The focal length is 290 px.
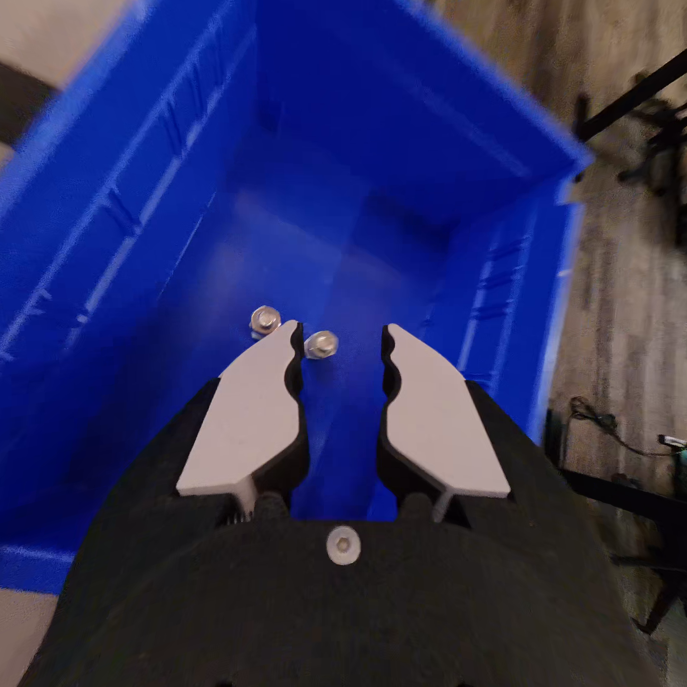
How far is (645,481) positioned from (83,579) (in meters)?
2.323

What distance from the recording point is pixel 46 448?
0.131 metres

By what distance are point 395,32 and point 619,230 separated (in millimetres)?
2264

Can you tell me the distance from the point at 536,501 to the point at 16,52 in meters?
0.326

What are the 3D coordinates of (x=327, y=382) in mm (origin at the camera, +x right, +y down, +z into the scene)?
(-11, 28, 208)

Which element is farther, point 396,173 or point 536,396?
point 396,173

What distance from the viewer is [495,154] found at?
18.4 centimetres

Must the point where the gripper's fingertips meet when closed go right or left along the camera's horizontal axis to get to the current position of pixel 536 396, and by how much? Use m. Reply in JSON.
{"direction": "right", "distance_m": 0.094}

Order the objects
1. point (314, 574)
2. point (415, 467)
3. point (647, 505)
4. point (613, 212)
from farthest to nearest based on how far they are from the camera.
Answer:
1. point (613, 212)
2. point (647, 505)
3. point (415, 467)
4. point (314, 574)

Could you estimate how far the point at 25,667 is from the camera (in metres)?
0.142

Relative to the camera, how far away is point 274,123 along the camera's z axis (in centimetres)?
21.1

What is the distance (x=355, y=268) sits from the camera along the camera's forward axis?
8.83 inches

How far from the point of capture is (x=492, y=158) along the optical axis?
18.7 cm

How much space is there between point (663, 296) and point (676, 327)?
0.213 m

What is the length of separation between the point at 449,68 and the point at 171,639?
23.2 cm

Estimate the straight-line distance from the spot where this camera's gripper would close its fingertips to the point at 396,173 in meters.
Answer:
0.147

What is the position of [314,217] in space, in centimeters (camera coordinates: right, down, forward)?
(-2.2, -9.5, 21.7)

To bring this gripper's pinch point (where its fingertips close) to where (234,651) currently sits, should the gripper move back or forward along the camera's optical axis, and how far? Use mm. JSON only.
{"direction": "back", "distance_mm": 106}

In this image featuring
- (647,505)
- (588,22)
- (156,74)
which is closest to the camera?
(156,74)

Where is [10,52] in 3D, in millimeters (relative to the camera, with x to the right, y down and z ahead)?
(-193, -168, 167)

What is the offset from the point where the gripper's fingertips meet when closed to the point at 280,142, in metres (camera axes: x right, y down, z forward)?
(-0.047, -0.141, 0.069)

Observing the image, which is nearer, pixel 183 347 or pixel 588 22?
pixel 183 347

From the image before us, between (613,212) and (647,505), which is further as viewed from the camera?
(613,212)

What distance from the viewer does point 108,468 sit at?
6.32 inches

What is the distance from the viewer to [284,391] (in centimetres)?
8.8

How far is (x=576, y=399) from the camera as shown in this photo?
140.9 cm

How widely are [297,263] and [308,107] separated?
0.335ft
